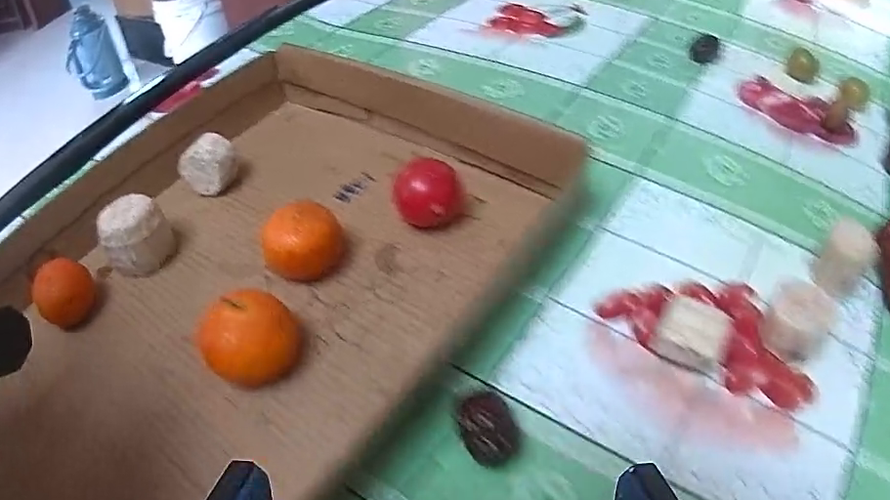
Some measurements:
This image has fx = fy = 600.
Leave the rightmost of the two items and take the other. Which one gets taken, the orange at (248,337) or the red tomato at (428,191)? the orange
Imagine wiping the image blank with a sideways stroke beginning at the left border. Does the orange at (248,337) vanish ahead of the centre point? yes
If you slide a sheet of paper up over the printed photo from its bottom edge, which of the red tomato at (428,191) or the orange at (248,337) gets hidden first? the orange
